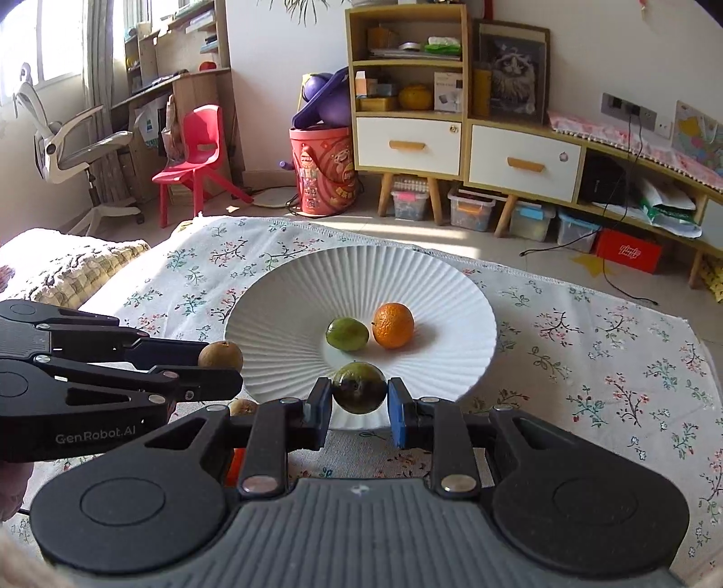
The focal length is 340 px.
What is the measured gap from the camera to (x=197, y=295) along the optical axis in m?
0.346

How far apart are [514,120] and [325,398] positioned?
3.815 ft

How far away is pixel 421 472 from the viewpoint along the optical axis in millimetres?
191

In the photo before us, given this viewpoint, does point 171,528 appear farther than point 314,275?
No

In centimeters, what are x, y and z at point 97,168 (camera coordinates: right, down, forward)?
(-144.8, -77.3, 132.3)

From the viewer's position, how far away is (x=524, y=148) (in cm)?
84.6

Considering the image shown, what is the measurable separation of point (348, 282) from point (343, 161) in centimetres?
99.8

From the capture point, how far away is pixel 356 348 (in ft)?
0.863

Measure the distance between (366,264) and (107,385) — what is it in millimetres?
256

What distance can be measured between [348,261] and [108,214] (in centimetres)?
176.2

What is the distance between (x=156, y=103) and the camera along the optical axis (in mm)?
1260

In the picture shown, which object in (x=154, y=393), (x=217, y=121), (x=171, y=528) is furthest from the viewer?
(x=217, y=121)

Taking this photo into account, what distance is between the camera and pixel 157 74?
1.489 meters

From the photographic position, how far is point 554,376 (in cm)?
24.5

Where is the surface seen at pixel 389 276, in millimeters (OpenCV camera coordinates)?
(29, -29, 315)

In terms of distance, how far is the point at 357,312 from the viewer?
30.3 cm

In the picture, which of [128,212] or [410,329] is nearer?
[410,329]

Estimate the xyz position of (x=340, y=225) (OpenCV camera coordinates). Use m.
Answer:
(-0.066, -0.297, 1.203)

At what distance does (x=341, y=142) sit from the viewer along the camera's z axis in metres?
1.118

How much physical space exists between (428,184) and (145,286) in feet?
3.194

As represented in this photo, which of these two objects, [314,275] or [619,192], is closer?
[314,275]

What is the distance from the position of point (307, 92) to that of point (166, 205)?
808 mm

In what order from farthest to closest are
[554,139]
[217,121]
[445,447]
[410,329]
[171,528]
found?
[217,121]
[554,139]
[410,329]
[445,447]
[171,528]
